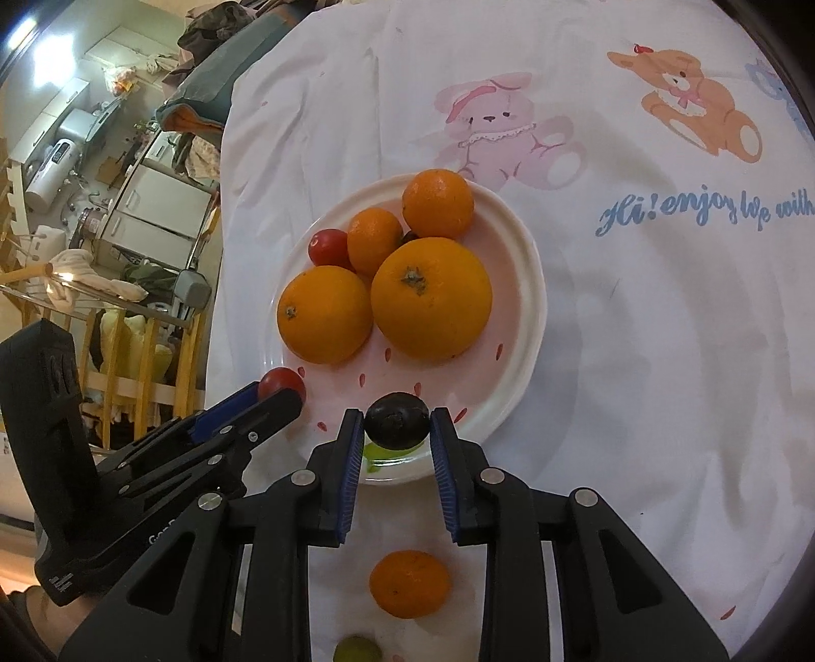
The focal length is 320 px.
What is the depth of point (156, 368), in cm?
135.8
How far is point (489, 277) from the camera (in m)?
0.163
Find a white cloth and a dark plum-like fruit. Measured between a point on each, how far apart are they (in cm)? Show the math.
White cloth: pixel (636, 356), depth ~ 10.9 cm
Dark plum-like fruit: pixel (397, 422), depth ~ 11.1 cm
Offset across the image ~ 10.9 cm
Depth offset = 11.1 - 10.9 = 0.2 cm
Distance = sqrt(offset across the image**2 + depth offset**2) = sqrt(10.9**2 + 0.2**2) = 10.9 cm
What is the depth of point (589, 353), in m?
0.125
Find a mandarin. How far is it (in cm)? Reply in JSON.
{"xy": [410, 582], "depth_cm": 12.4}
